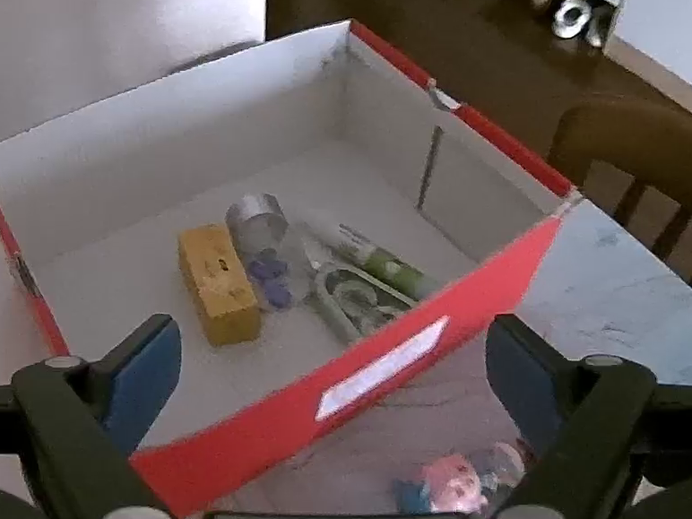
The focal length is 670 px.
Distance of the yellow block from the lens? Report lengths in cm. Format: JSON -> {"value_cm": 40.4}
How long does the yellow block measure from end to end? Report lengths in cm. Format: JSON -> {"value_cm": 7.8}
In this image, is the yellow block narrower than 5 cm? Format: JSON -> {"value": true}
